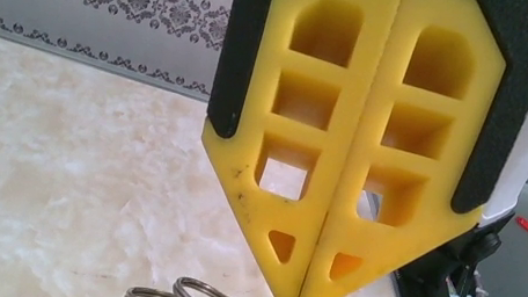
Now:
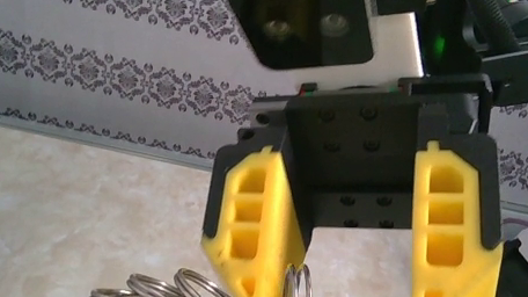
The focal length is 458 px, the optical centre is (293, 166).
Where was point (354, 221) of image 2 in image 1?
moved
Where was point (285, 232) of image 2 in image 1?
moved
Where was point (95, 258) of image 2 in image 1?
[4, 158]
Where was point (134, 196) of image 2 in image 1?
[54, 98]
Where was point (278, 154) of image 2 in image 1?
moved
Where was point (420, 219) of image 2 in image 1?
moved
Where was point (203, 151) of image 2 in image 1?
[133, 62]
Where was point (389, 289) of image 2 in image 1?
hidden
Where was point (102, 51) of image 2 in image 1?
out of view
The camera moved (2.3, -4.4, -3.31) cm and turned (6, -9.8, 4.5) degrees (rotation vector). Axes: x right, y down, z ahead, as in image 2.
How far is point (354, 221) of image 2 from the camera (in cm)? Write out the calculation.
Match in image 1: it moved, so can't triangulate
Estimated depth ≈ 20.7 cm
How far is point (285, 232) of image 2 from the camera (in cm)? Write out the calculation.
Match in image 1: it moved, so can't triangulate
Estimated depth ≈ 16.9 cm
